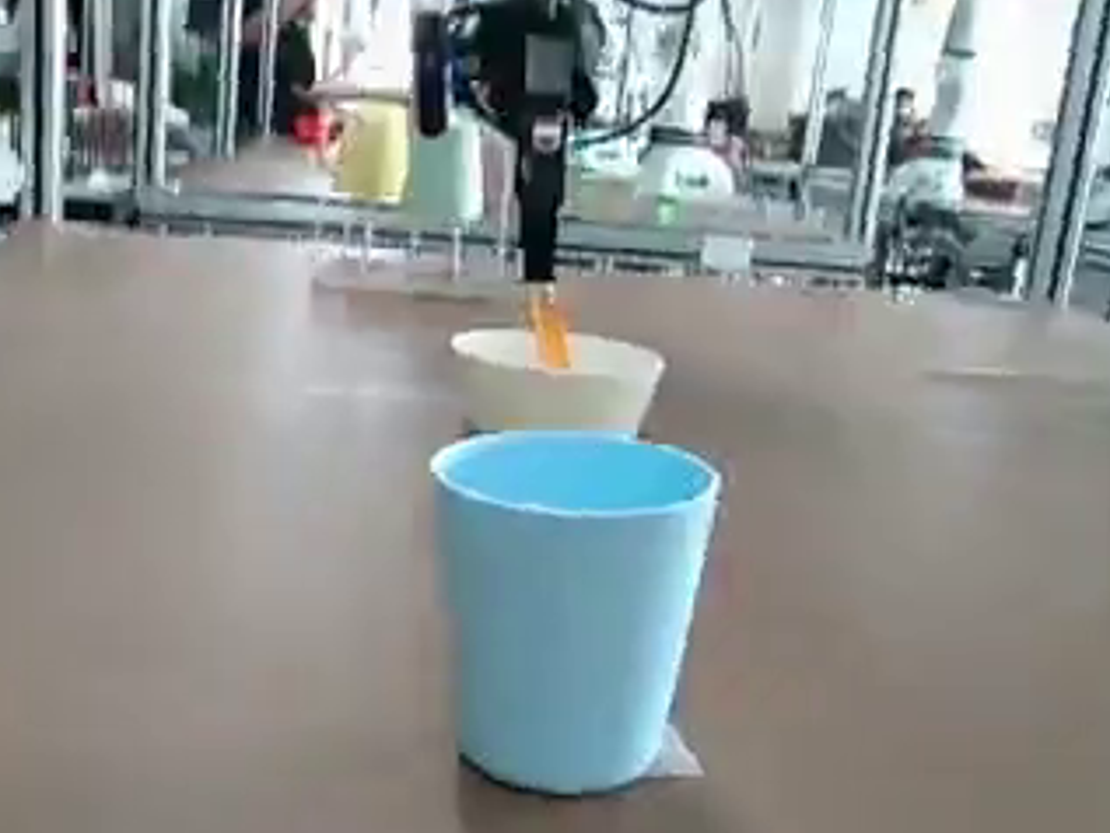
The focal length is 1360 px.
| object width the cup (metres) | 0.065 |
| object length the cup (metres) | 0.105 |
